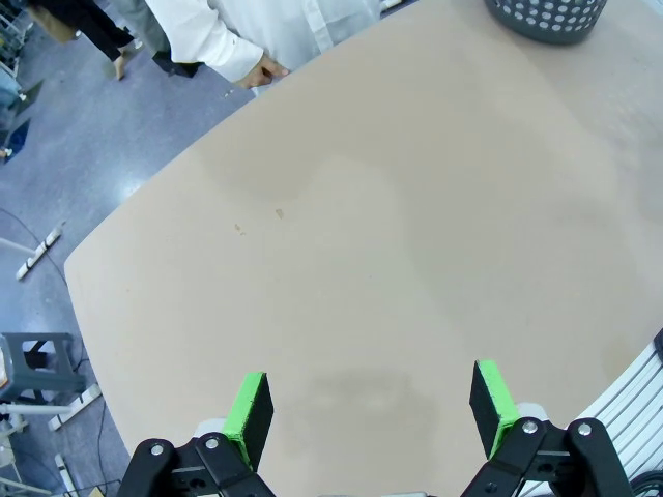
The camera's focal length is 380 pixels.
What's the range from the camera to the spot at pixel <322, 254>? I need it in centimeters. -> approximately 43.3 centimeters
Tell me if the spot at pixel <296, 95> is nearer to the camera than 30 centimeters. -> no
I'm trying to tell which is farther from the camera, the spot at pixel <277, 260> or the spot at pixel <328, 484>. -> the spot at pixel <277, 260>
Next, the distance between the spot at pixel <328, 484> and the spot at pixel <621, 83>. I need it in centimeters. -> approximately 67.3 centimeters
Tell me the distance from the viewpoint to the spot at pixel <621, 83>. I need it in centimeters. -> approximately 39.4 centimeters
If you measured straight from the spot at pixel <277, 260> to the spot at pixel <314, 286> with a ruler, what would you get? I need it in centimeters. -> approximately 5.7 centimeters
